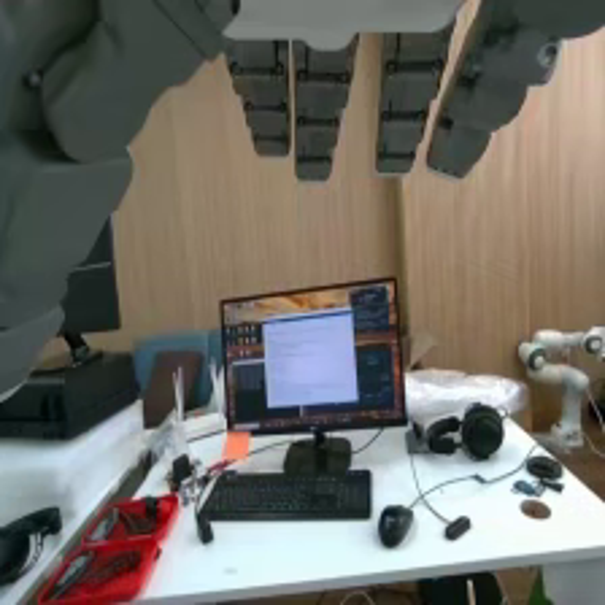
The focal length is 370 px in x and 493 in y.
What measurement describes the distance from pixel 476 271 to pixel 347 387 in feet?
5.892

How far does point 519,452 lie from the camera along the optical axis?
3.332ft

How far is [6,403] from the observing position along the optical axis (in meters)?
1.099

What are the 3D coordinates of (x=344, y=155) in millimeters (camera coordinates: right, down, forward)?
(275, -797, 2681)

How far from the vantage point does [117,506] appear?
0.971m

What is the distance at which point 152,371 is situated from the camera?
7.680 ft

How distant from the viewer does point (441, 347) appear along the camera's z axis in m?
2.515

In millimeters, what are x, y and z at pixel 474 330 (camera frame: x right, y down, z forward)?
(1143, 153, 2516)

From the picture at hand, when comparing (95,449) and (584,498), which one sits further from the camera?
(95,449)

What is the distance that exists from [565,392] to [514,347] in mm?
363

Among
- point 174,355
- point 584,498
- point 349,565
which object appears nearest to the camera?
point 349,565

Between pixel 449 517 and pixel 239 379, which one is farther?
pixel 239 379

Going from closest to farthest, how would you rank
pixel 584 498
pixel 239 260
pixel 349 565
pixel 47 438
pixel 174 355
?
pixel 349 565
pixel 584 498
pixel 47 438
pixel 174 355
pixel 239 260

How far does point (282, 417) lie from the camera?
1.096 metres

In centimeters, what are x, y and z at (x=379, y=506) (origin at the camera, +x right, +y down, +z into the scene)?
(17.7, 37.6, 89.5)

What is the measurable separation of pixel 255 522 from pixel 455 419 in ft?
2.075

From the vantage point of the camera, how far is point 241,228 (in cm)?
271.4

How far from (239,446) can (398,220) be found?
6.286 ft

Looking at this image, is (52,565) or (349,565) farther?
(52,565)

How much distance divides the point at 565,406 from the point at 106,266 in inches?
106.03

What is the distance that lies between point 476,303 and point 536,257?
47.7 cm

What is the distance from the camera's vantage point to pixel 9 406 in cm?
109.6

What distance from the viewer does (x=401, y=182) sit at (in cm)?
247.8
